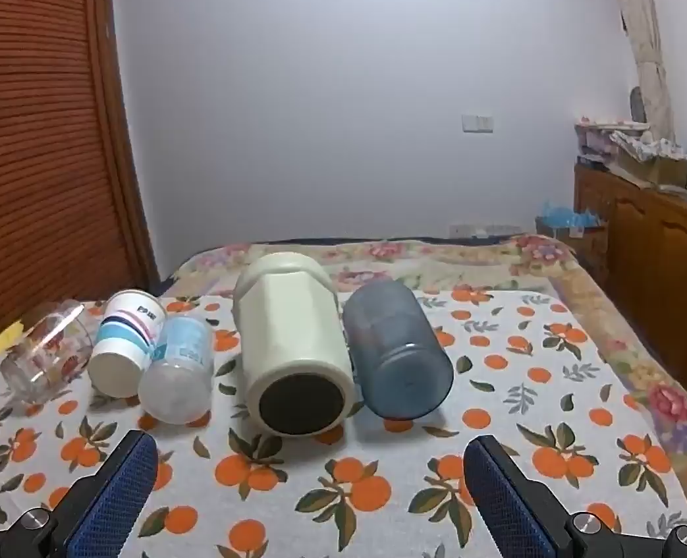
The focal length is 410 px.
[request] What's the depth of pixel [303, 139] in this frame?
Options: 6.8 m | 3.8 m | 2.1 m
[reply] 2.1 m
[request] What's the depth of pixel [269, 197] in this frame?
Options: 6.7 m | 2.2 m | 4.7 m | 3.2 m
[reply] 2.2 m
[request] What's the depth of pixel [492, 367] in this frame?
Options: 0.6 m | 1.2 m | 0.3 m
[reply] 0.3 m
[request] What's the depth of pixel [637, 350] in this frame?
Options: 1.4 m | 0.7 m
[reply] 0.7 m
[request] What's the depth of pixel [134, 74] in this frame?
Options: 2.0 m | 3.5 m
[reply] 2.0 m
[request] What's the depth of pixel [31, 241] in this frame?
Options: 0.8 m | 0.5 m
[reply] 0.8 m
